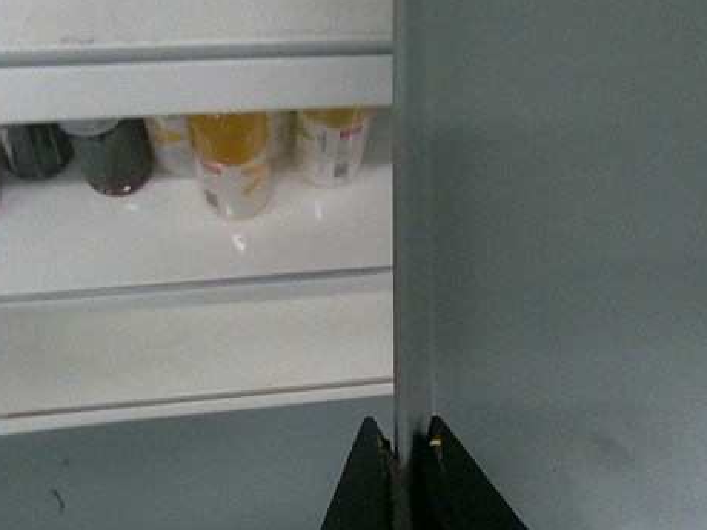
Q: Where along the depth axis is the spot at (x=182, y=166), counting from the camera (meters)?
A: About 0.574 meters from the camera.
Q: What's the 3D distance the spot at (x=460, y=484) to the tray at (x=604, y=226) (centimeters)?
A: Looks like 6.3 centimeters.
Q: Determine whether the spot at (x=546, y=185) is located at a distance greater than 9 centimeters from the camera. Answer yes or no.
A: Yes
